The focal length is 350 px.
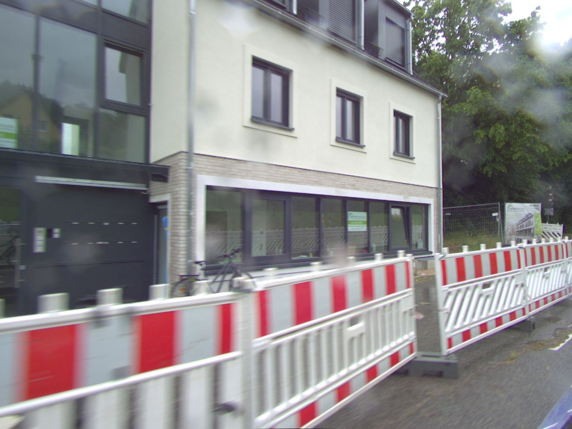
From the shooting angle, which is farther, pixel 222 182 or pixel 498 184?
pixel 498 184

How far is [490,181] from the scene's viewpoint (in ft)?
66.2

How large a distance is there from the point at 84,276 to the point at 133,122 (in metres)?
3.98

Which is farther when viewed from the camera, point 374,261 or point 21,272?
point 374,261

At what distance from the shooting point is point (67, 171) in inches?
263

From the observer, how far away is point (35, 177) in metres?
6.37

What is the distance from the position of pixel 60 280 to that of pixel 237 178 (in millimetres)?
3653

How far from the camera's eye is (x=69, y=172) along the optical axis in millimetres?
6711

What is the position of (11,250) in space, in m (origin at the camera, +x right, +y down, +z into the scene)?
(-4.58, 0.58, 6.09)

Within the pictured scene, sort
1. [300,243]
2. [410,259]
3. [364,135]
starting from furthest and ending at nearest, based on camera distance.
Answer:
[300,243] > [410,259] > [364,135]

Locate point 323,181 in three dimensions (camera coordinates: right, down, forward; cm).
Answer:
(90, -76, 850)

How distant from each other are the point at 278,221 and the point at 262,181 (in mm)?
7072

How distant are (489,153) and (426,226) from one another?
7741 millimetres

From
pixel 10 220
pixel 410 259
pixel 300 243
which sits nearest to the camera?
pixel 10 220

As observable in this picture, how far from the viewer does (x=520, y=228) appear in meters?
14.8

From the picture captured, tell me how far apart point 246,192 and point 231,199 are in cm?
235

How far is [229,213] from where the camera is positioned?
9491mm

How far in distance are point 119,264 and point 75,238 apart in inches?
36.1

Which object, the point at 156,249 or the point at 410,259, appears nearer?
the point at 156,249

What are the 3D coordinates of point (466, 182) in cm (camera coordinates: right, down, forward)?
(1081, -185, 2089)

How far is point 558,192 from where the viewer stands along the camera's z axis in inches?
847

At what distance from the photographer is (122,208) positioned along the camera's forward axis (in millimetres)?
7292

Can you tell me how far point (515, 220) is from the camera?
14623 mm
